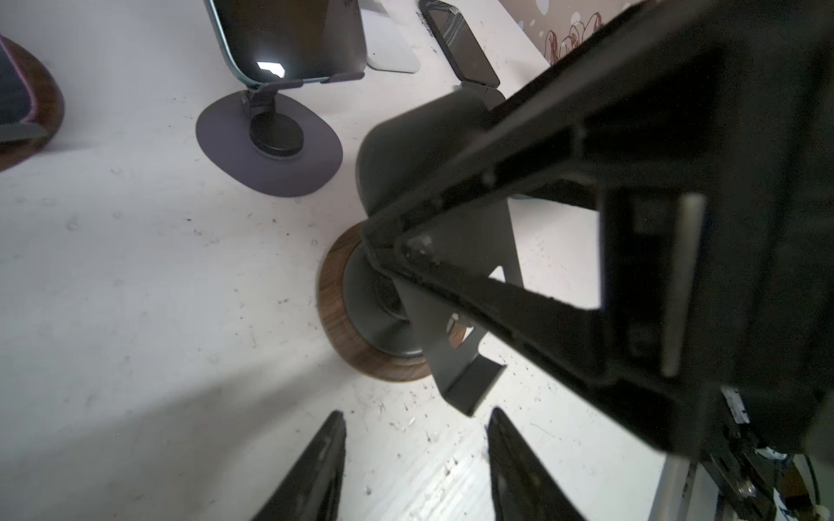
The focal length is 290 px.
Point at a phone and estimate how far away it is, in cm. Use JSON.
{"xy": [288, 38], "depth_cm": 13.1}
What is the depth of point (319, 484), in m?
0.07
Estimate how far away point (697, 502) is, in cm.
22.1
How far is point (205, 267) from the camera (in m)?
0.14
